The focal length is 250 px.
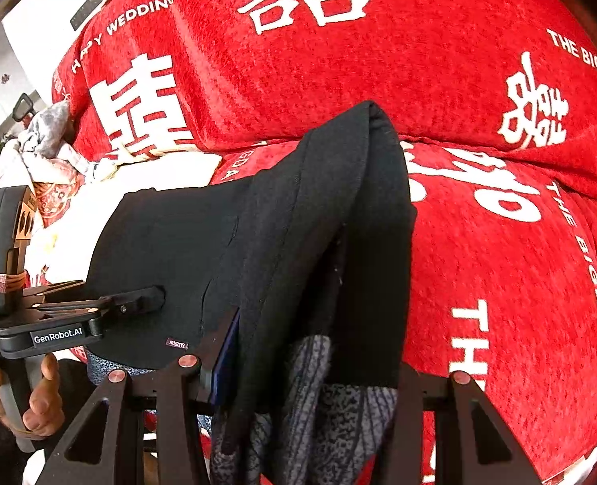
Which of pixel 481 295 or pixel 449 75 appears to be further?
pixel 449 75

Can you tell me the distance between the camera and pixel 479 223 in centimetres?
24.1

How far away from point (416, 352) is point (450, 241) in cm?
12.8

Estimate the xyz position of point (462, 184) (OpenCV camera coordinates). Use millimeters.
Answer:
(233, -84, 289)

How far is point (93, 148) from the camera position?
52.6 cm

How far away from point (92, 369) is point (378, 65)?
0.490 meters

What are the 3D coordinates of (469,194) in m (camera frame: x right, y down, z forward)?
(0.233, -0.068, 0.275)

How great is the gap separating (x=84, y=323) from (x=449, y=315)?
27.6 centimetres

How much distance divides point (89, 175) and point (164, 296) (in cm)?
68.6

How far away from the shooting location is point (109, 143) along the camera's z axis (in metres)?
0.510

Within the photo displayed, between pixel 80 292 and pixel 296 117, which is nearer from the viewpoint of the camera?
pixel 80 292

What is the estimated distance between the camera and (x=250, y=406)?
0.225 feet

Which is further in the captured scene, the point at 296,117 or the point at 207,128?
the point at 207,128

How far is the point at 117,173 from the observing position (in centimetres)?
54.4

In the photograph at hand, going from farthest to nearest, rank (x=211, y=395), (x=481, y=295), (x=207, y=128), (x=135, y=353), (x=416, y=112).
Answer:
(x=207, y=128)
(x=416, y=112)
(x=481, y=295)
(x=135, y=353)
(x=211, y=395)

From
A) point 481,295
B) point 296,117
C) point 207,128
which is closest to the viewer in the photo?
point 481,295

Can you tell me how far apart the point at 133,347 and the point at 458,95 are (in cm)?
49.6

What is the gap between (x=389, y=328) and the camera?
78mm

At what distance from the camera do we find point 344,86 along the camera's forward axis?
326 millimetres

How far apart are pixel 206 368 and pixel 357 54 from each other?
1.333ft

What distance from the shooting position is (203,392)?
63 mm

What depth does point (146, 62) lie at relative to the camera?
36.9cm

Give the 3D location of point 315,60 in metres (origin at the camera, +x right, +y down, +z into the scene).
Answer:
(0.030, -0.282, 0.308)
